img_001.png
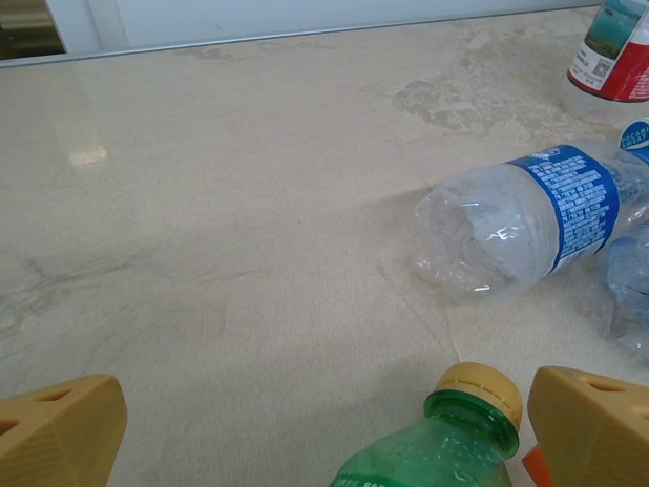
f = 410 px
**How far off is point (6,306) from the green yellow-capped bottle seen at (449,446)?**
Straight-line distance, the green yellow-capped bottle seen at (449,446) to point (6,306): 20.0 centimeters.

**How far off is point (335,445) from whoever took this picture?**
In camera coordinates, point (335,445) has a depth of 15.6 centimeters.

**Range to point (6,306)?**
Point (6,306) is at a depth of 18.8 centimeters.

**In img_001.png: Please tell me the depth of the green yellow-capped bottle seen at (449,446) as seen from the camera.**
The camera sees the green yellow-capped bottle seen at (449,446) at a depth of 12.2 centimeters.

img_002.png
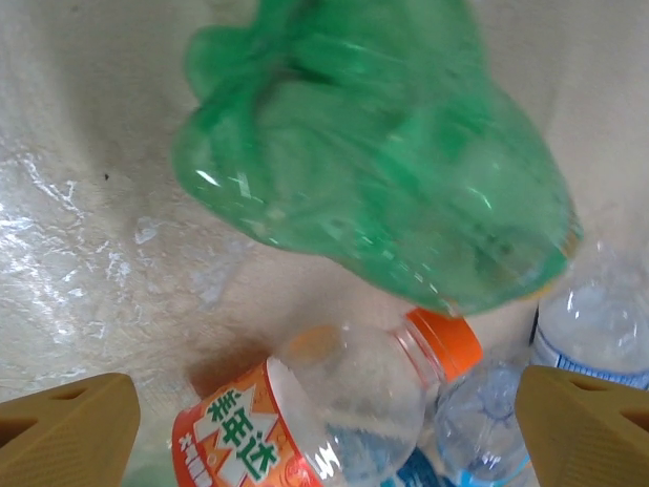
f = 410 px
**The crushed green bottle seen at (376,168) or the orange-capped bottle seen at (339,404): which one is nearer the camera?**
In the comparison between the crushed green bottle seen at (376,168) and the orange-capped bottle seen at (339,404), the closer to the camera is the crushed green bottle.

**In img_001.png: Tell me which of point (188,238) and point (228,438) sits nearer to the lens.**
Between point (228,438) and point (188,238), the nearer to the camera turns out to be point (228,438).

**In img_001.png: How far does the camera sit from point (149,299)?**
Looking through the camera, point (149,299) is about 19.5 centimeters away.

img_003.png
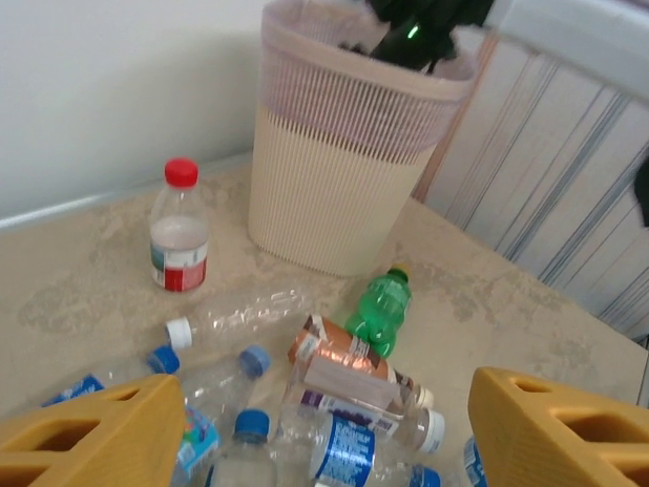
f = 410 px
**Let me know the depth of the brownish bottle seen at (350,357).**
The brownish bottle seen at (350,357) has a depth from the camera of 42.7 centimeters.

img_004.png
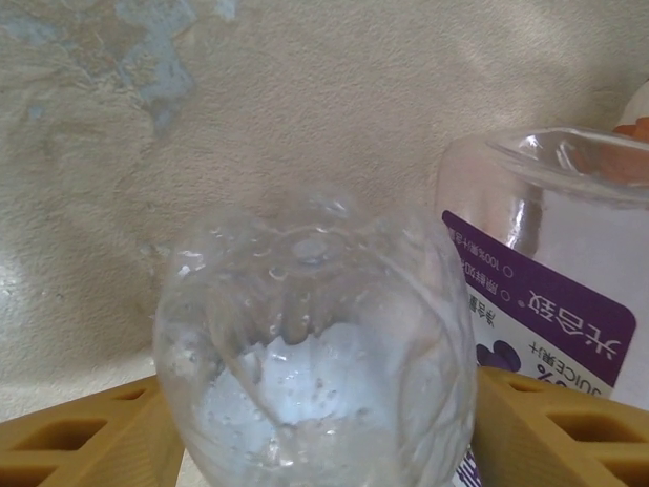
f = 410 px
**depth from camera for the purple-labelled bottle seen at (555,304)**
The camera depth at the purple-labelled bottle seen at (555,304) is 8.3 centimeters.

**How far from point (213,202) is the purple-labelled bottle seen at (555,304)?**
The 3D distance between the purple-labelled bottle seen at (555,304) and point (213,202) comes to 7.6 centimeters.

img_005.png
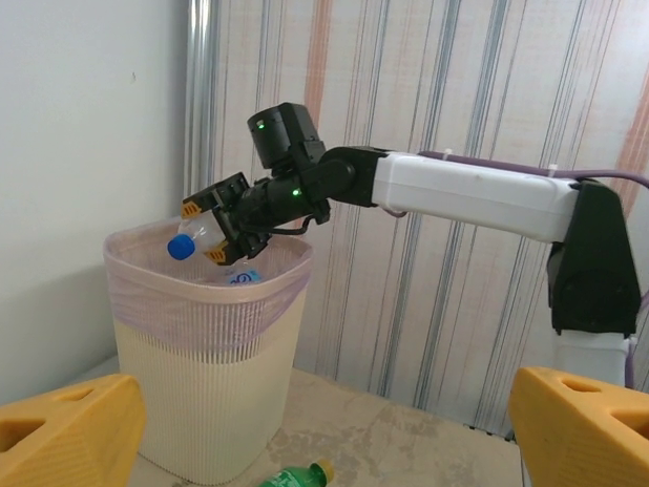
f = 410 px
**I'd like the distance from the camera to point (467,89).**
The z-distance from the camera to point (467,89) is 66.5 centimeters.

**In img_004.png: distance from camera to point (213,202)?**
The camera depth at point (213,202) is 9.3 centimeters.

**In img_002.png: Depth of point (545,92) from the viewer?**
Point (545,92) has a depth from the camera of 15.2 centimeters.

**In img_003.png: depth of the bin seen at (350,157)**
Looking through the camera, the bin seen at (350,157) is about 47.0 centimeters away.

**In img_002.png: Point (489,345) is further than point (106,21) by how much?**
From the viewpoint, point (489,345) is farther than point (106,21) by approximately 15.4 centimeters.

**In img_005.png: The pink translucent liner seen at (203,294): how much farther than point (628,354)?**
Compared with point (628,354), the pink translucent liner seen at (203,294) is farther from the lens by 8.2 centimeters.

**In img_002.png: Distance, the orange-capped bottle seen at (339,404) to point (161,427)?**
The orange-capped bottle seen at (339,404) and point (161,427) are 8.6 centimeters apart.

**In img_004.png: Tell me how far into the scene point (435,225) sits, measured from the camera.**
The z-distance from the camera to point (435,225) is 10.9 centimeters.

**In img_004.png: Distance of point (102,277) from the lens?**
The camera sees point (102,277) at a depth of 9.0 centimeters.

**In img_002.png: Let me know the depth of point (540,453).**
Point (540,453) appears at a camera distance of 8.6 centimeters.

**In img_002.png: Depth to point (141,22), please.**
The range from the camera to point (141,22) is 9.5 centimeters.

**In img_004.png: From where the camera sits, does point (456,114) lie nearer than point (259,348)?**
No

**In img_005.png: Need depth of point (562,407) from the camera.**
Point (562,407) sits 7.5 centimeters from the camera.

